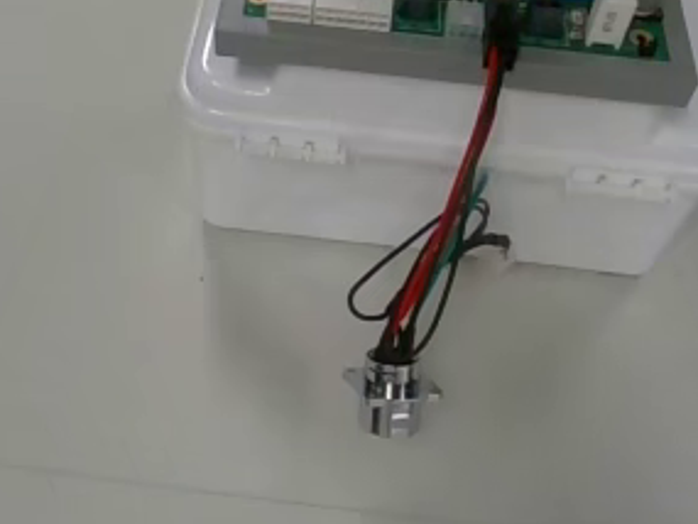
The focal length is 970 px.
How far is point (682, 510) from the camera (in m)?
0.42
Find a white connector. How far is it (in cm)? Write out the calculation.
Location: (331, 6)
Opposite edges: (315, 5), (393, 12)
Size in pixels = sqrt((393 - 315)**2 + (12 - 5)**2) = 78 px
Actual size ~ 3.1 cm
Distance = focal length * actual size / size in pixels = 970 * 3.1 / 78 = 38.6 cm
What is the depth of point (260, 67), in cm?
42.0
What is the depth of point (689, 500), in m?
0.42
